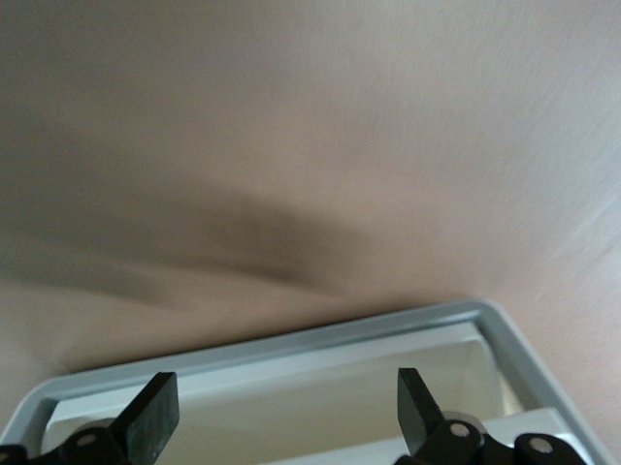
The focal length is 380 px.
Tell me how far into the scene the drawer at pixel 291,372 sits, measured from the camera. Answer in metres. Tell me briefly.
The drawer at pixel 291,372 sits 0.216 m from the camera.

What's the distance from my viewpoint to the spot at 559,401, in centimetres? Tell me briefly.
From where the picture was taken, the spot at 559,401 is about 17.2 cm away.

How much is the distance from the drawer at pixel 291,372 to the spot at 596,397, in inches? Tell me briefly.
The drawer at pixel 291,372 and the spot at 596,397 sit about 12.1 in from each other.

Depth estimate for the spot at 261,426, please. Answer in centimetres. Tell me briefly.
The estimated depth of the spot at 261,426 from the camera is 24.2 cm.

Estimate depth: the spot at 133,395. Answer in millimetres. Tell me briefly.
The camera sees the spot at 133,395 at a depth of 217 mm.

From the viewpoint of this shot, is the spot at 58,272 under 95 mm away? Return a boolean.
false

